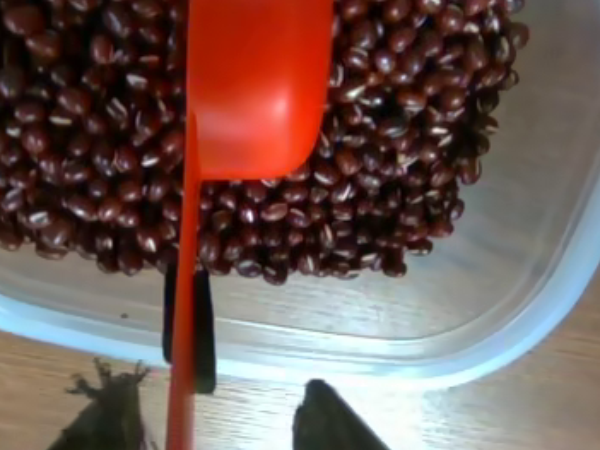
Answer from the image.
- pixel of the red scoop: (257, 48)
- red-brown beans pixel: (62, 98)
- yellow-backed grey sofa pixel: Not in view
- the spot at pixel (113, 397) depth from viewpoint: 8.1 cm
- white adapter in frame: No
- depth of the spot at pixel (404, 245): 16.6 cm
